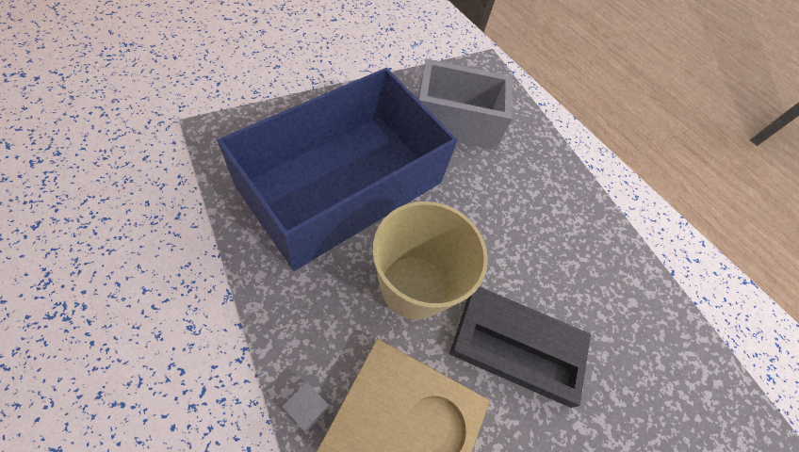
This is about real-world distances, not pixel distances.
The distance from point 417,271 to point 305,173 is 148 millimeters.
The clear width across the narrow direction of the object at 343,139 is 100 millimeters.
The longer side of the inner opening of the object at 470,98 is 81 millimeters.
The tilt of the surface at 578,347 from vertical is 90 deg.
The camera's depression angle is 60 deg.
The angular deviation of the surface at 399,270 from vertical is 90 deg.
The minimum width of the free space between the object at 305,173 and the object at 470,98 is 15 millimeters.
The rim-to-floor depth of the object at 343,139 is 65 millimeters.
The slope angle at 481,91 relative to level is 90 deg.
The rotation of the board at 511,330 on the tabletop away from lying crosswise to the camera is 22 deg.
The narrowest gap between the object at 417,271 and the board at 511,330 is 15 millimeters.
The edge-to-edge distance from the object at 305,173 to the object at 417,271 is 30 millimeters.
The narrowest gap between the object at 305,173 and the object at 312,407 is 96 millimeters.
